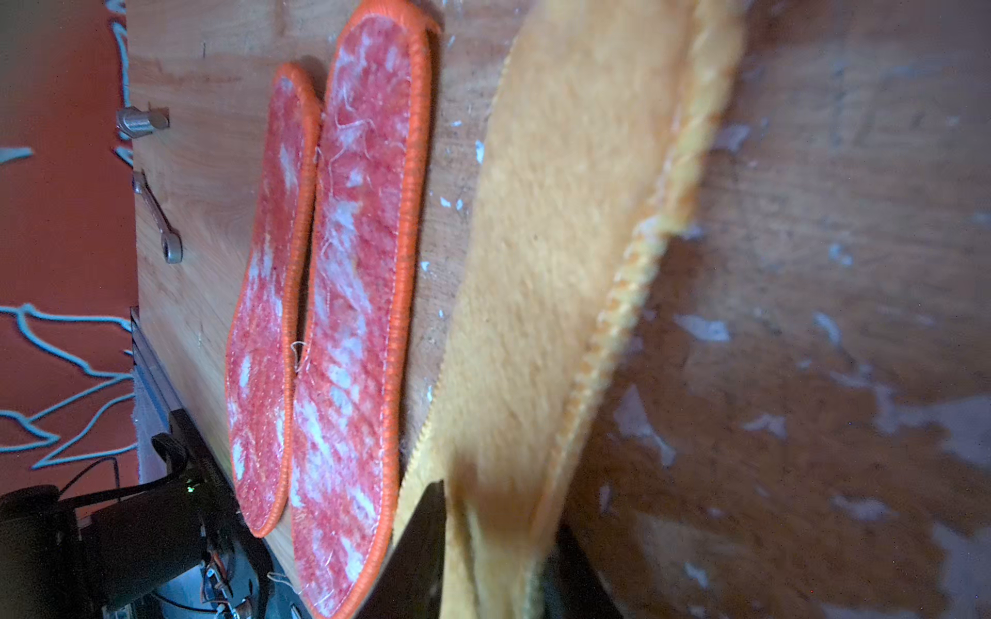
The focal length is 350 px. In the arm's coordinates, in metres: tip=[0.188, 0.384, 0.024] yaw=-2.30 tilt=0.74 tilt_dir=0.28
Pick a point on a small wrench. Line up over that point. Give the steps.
Small wrench: pixel (170, 239)
Spot straight below the gripper: (487, 499)
Error right in the image ≈ -0.317 m
Error up in the image ≈ 0.077 m
Image right, in the arm's axes = (cos(yaw), sin(yaw)) = (cos(-2.30), sin(-2.30)) = (-0.666, -0.746)
Image up, in the arm's axes = (-sin(yaw), cos(yaw)) = (0.746, -0.666)
Move = error right * image right + error up * image up = -0.317 * (-0.666, -0.746) + 0.077 * (0.746, -0.666) = (0.269, 0.185) m
New position = tip + move = (0.188, 0.384) + (0.269, 0.185) = (0.457, 0.569) m
Length of the move = sqrt(0.269^2 + 0.185^2) = 0.326 m
Already lined up (within 0.02 m)? 0.326 >= 0.02, so no
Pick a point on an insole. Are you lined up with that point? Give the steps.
Insole: pixel (259, 377)
Spot straight below the gripper: (487, 499)
Error right in the image ≈ -0.153 m
Error up in the image ≈ 0.003 m
Image right, in the arm's axes = (cos(yaw), sin(yaw)) = (cos(-2.30), sin(-2.30)) = (-0.666, -0.746)
Image up, in the arm's axes = (-sin(yaw), cos(yaw)) = (0.746, -0.666)
Move = error right * image right + error up * image up = -0.153 * (-0.666, -0.746) + 0.003 * (0.746, -0.666) = (0.104, 0.112) m
New position = tip + move = (0.188, 0.384) + (0.104, 0.112) = (0.292, 0.496) m
Length of the move = sqrt(0.104^2 + 0.112^2) = 0.153 m
Lined up (within 0.02 m)? 0.153 >= 0.02, so no
